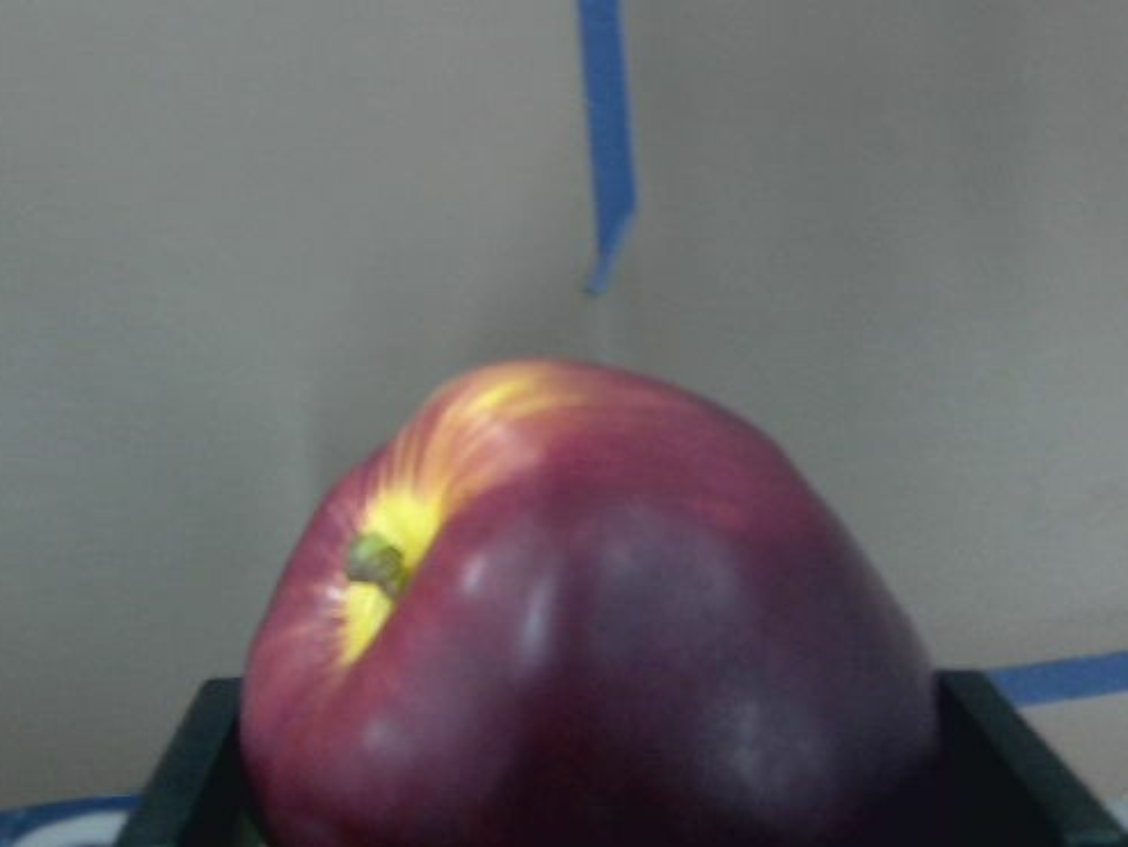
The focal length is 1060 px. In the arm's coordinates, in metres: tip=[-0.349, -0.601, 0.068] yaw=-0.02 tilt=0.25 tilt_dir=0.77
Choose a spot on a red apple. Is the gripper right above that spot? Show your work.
Red apple: pixel (575, 626)
Going straight down, the gripper lands at: (585, 696)
Gap right in the image ≈ -0.010 m
Gap up in the image ≈ 0.021 m
Image right, in the arm's axes = (cos(yaw), sin(yaw)) = (cos(-0.02), sin(-0.02)) = (1.000, -0.020)
Image up, in the arm's axes = (-sin(yaw), cos(yaw)) = (0.020, 1.000)
Move = gap right × image right + gap up × image up = -0.010 × (1.000, -0.020) + 0.021 × (0.020, 1.000) = (-0.010, 0.021) m
New position = tip + move = (-0.349, -0.601) + (-0.010, 0.021) = (-0.359, -0.580) m
Distance to move = √((-0.010)² + 0.021²) = 0.023 m
Lined up (within 0.02 m)? 0.023 ≥ 0.02, so no
